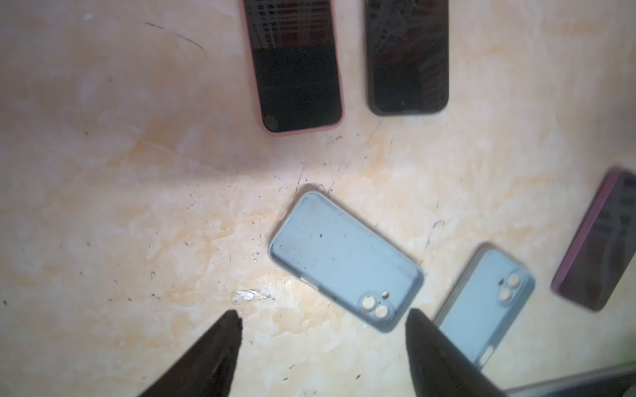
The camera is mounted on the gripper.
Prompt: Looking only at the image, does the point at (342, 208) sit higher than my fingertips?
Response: Yes.

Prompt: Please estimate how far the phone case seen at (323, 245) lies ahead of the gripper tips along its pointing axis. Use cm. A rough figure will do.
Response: That'd be 11cm.

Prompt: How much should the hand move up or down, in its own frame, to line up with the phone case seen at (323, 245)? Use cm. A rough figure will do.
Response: Shift 5cm down.

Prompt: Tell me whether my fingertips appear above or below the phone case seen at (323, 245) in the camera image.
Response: In the camera image, the fingertips are below the phone case seen at (323, 245).

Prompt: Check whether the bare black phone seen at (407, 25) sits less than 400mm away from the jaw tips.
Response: yes

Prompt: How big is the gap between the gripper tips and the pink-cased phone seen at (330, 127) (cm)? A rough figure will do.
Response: Around 15cm to the pink-cased phone seen at (330, 127).

